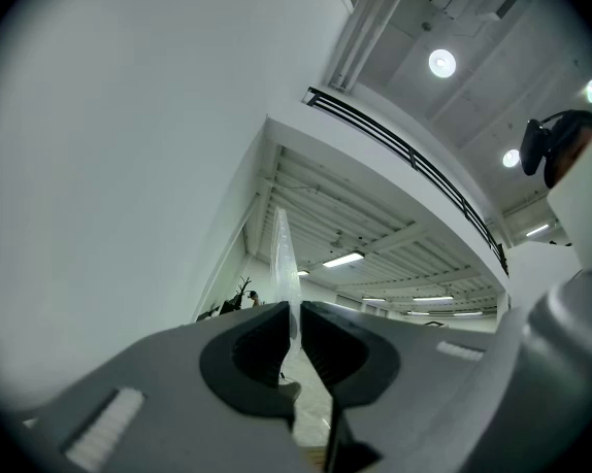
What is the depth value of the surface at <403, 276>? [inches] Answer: 137.7 in
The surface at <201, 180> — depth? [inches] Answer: 25.8 in
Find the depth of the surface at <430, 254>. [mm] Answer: 2253 mm
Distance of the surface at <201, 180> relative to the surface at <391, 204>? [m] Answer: 1.532 m
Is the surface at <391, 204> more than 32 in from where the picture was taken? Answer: Yes
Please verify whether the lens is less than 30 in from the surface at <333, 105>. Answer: No
